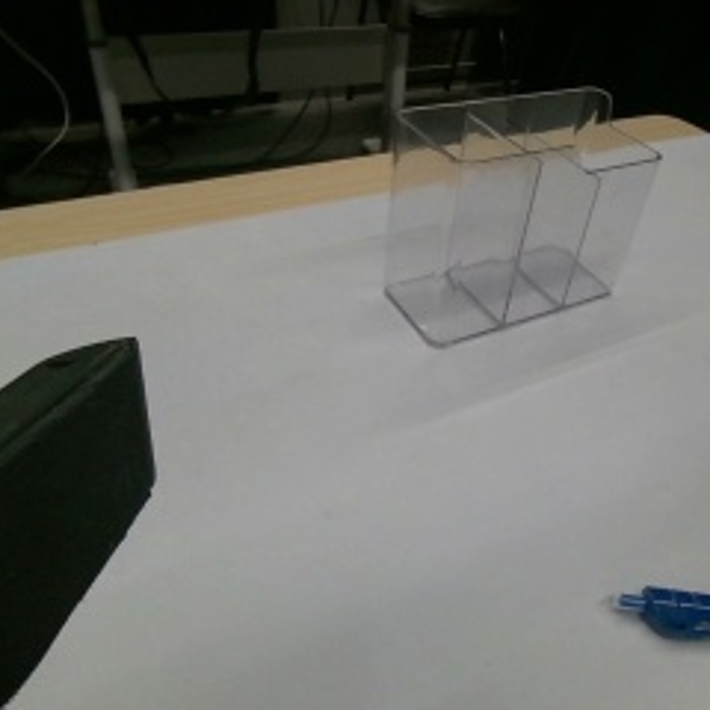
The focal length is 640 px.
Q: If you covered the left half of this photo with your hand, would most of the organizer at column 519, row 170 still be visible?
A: yes
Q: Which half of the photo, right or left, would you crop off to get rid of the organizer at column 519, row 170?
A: right
